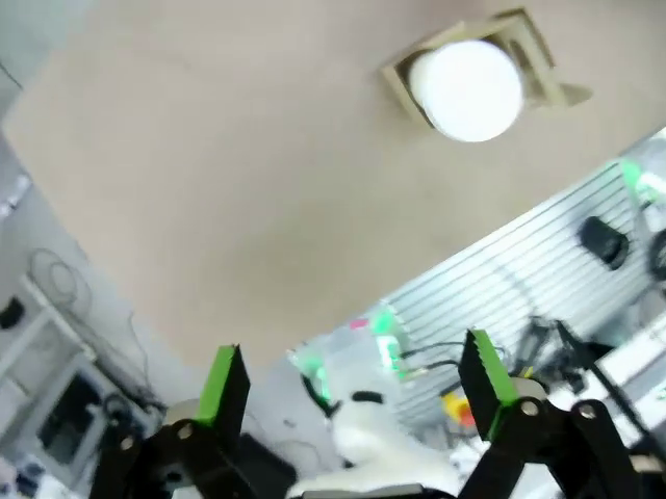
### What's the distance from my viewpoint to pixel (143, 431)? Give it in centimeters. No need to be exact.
Around 179 cm.

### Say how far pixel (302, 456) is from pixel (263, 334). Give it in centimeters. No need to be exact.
Around 186 cm.

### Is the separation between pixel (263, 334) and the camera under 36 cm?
No.

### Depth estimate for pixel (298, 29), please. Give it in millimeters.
Around 405 mm.

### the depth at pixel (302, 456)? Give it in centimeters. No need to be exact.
Around 208 cm.

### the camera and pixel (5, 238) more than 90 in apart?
No.

